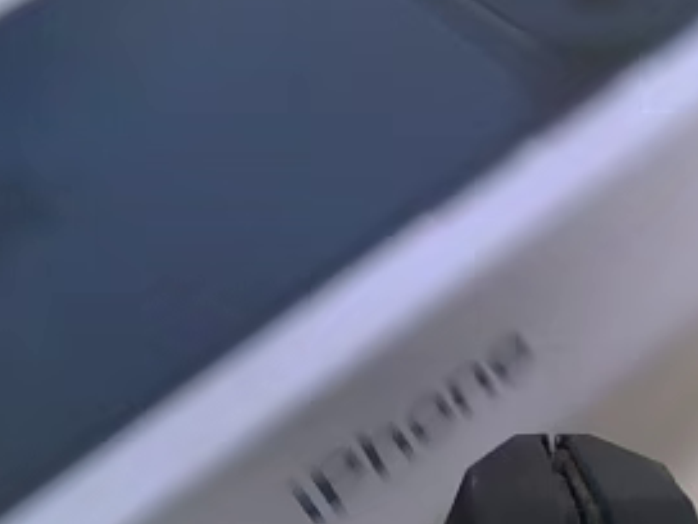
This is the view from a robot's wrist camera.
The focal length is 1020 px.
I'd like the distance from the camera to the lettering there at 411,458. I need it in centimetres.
~9.5 centimetres

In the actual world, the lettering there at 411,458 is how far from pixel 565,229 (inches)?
~1.0 inches

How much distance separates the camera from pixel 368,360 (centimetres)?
~8.8 centimetres

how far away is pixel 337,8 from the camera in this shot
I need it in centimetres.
~11.6 centimetres

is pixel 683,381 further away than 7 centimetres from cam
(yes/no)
yes

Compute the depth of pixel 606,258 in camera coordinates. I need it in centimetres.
~9.8 centimetres

